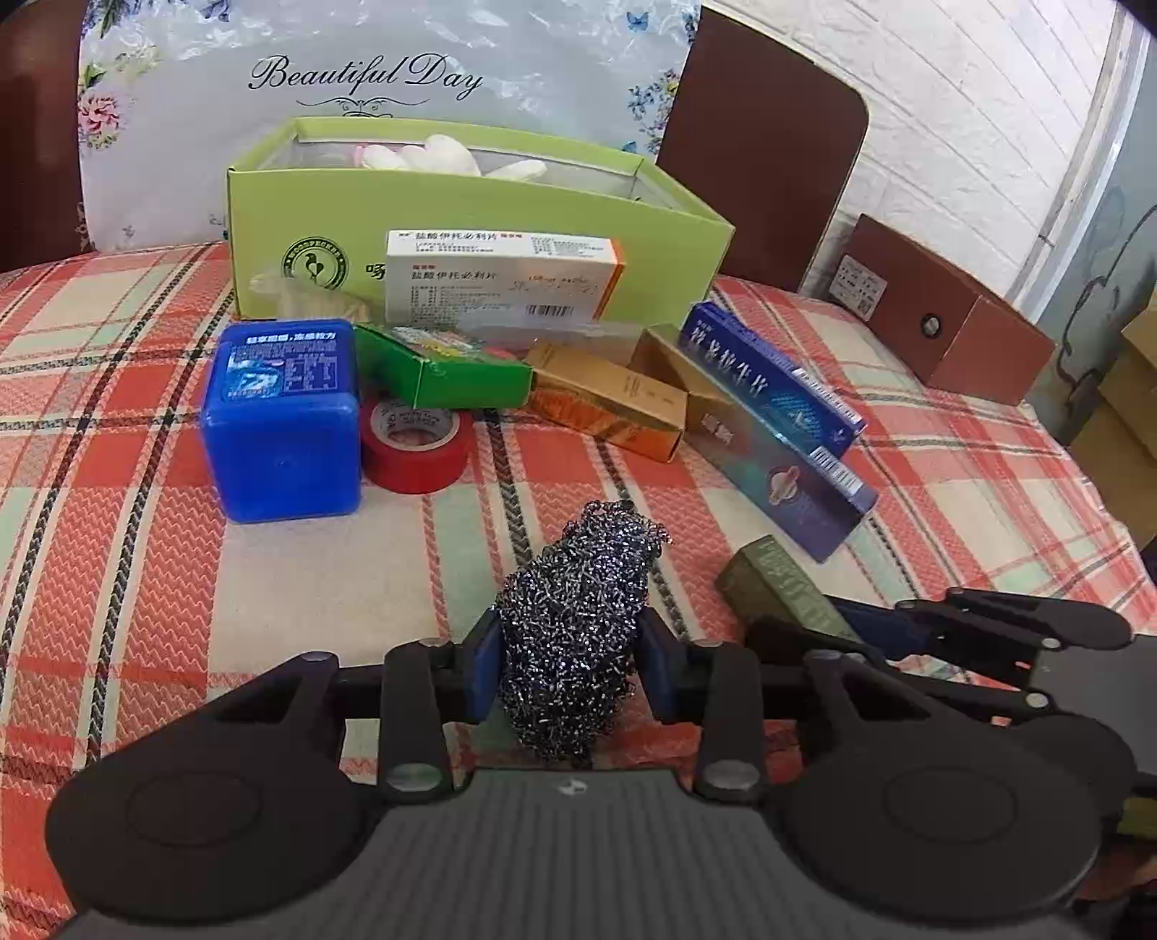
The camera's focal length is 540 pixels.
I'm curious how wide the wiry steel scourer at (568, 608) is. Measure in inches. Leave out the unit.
1.4

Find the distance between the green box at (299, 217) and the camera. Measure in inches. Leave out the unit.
8.4

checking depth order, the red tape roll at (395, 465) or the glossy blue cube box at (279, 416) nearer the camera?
glossy blue cube box

